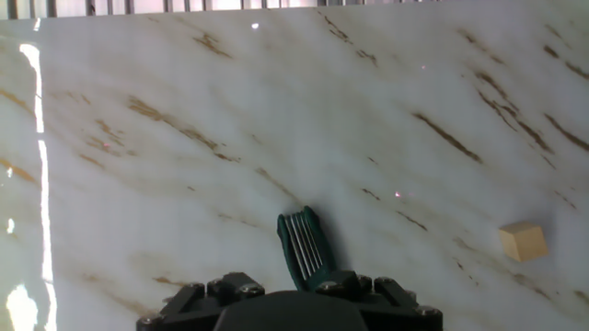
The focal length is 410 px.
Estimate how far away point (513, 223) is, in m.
0.45
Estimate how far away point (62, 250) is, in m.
0.44
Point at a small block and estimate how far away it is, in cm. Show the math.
Location: (522, 235)
Edges: (518, 223), (528, 259)
Size in the image = √((528 - 518)² + (259 - 223)²) = 37 px
Actual size ≈ 3.7 cm
Depth = focal length × actual size / size in the image = 410 × 3.7 / 37 = 41.0 cm
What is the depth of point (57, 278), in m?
0.44
